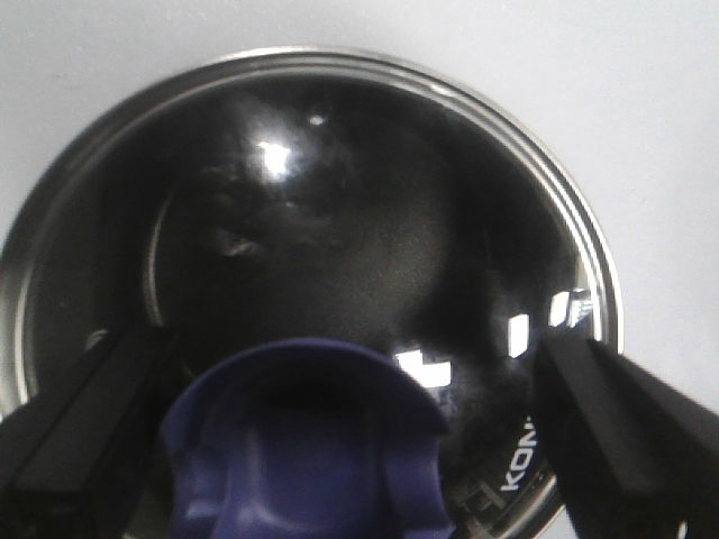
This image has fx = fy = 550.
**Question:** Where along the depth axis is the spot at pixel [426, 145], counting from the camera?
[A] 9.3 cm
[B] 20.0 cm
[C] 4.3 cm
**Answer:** B

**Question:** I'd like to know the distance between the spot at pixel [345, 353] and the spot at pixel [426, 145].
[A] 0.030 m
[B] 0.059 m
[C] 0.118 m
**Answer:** C

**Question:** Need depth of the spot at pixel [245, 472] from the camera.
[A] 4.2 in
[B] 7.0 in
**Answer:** A

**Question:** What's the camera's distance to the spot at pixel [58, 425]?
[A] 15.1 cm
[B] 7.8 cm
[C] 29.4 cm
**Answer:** B

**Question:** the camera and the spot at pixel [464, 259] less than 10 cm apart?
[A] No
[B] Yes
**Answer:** A

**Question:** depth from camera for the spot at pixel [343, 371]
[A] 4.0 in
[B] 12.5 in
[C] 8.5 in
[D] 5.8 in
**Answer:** A

